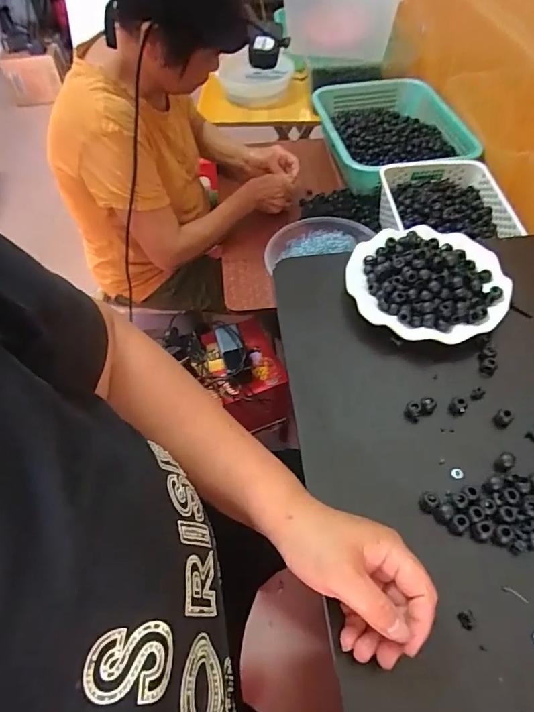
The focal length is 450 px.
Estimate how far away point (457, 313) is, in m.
0.514
